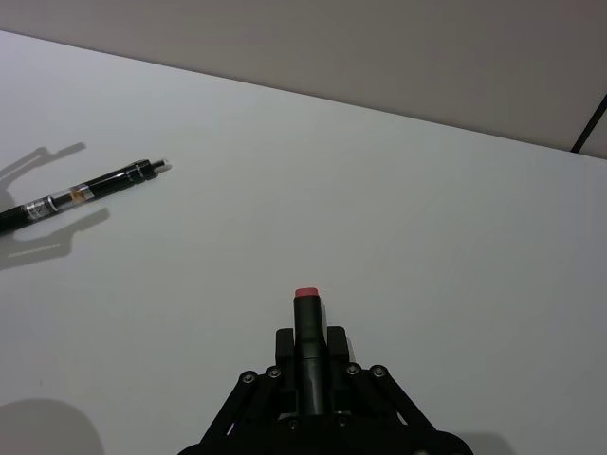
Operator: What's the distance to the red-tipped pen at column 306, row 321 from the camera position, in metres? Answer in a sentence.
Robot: The camera sees the red-tipped pen at column 306, row 321 at a depth of 0.166 metres.
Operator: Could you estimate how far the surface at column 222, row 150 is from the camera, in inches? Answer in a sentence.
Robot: The surface at column 222, row 150 sits 11.0 inches from the camera.
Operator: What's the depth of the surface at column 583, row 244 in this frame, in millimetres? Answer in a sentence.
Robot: The estimated depth of the surface at column 583, row 244 from the camera is 205 millimetres.
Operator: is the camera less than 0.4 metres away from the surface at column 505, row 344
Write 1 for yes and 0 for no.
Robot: 1
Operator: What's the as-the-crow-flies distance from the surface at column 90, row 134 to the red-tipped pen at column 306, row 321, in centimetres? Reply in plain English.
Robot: Straight-line distance, the surface at column 90, row 134 to the red-tipped pen at column 306, row 321: 25.6 centimetres.
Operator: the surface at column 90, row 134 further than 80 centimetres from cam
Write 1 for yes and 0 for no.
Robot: 0
